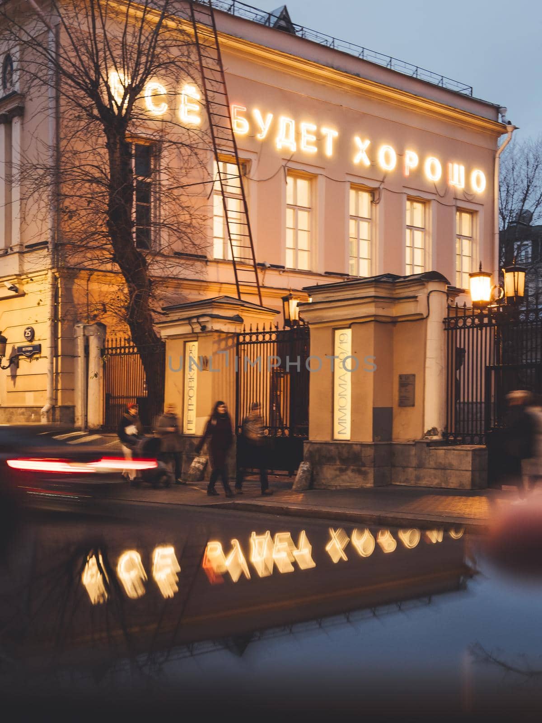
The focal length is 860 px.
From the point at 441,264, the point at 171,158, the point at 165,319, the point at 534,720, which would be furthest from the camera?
the point at 441,264

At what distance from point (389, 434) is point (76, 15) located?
11.9 m

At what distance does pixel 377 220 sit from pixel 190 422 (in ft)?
43.7

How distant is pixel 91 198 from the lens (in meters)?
19.0

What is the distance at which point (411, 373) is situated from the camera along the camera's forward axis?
49.5 ft

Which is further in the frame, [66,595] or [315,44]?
[315,44]

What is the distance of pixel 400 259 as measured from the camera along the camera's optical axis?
29.0 meters

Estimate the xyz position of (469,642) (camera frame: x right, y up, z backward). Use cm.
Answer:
(123, -174, -535)

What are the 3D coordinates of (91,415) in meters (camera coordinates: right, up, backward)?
(-4.38, -1.32, -21.08)

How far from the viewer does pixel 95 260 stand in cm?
2006

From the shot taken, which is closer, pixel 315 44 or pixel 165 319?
pixel 165 319

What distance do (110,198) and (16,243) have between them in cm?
588

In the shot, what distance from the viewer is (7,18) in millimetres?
18469

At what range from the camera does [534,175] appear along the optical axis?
1532 inches

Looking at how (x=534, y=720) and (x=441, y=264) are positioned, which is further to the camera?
(x=441, y=264)

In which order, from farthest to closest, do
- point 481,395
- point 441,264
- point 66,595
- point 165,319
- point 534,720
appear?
point 441,264 → point 165,319 → point 481,395 → point 66,595 → point 534,720

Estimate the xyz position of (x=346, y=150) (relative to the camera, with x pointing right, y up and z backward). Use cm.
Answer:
(244, 681, -2788)

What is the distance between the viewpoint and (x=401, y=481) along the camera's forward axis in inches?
588

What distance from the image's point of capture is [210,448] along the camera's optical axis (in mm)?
14609

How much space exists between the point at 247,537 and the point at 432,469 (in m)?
5.47

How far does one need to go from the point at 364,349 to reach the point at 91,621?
9.99 m

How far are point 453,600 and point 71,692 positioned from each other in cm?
319

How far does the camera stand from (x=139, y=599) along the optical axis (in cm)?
646
